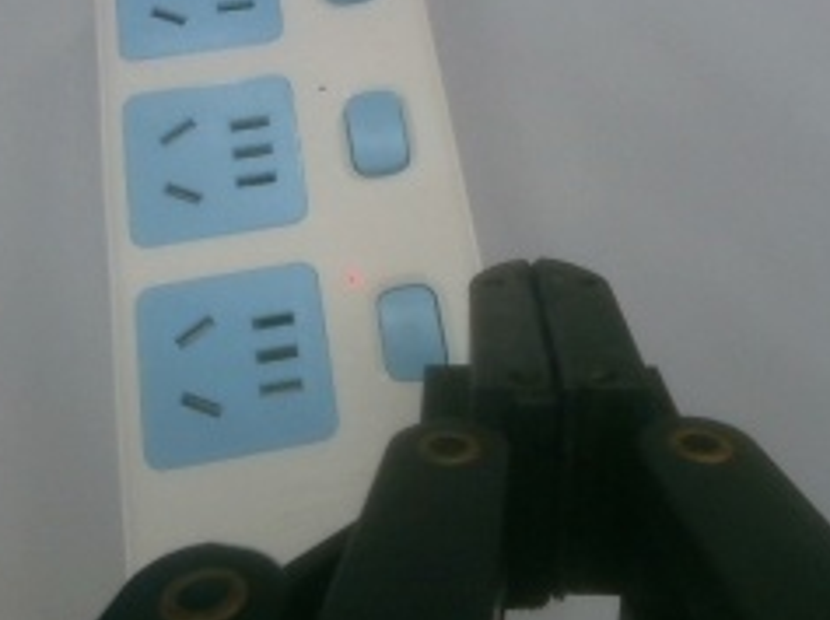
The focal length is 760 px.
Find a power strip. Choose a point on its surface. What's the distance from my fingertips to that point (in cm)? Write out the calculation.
Where the fingertips would meet: pixel (524, 317), depth ≈ 11.2 cm
Power strip: pixel (299, 260), depth ≈ 14.6 cm
Ahead = object depth - fingertip depth = 14.6 - 11.2 = 3.4 cm
Right of the fingertips ≈ -4.0 cm
Down from the fingertips ≈ -0.9 cm
Distance = √(ahead² + right² + down²) = √(3.4² + (-4.0)² + (-0.9)²) = 5.3 cm
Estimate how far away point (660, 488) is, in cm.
6.7
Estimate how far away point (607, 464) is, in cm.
8.1
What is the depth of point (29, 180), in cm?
18.0
